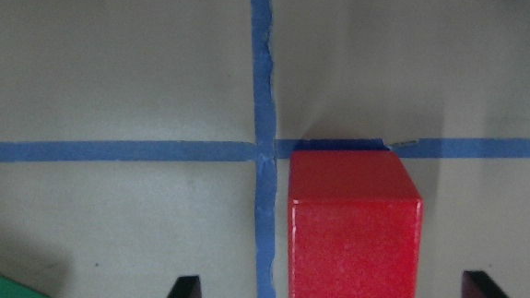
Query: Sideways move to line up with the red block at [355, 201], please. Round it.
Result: Roughly 0.01m right for the red block at [355, 201].
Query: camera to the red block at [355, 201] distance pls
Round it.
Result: Looks like 0.15m.
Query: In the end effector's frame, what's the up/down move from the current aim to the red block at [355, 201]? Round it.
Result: You need 0.03m up.
